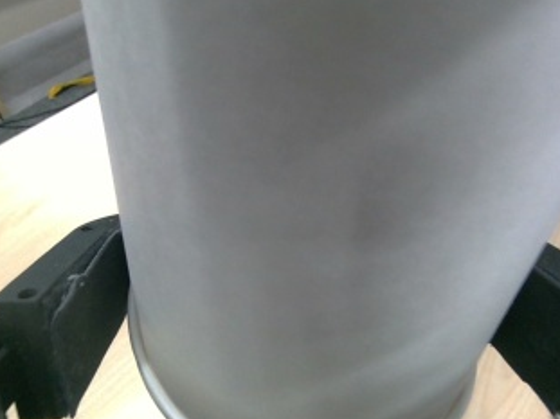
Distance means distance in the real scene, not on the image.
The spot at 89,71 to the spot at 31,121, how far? 0.363 m
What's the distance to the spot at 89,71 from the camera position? 1.587 m
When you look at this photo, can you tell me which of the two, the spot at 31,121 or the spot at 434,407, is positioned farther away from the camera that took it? the spot at 31,121
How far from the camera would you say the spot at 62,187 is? 0.390 m
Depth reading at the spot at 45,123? 0.446 m
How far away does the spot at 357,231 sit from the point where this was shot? 0.048 m
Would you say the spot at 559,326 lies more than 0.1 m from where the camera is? no
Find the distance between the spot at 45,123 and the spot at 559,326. 0.515 m
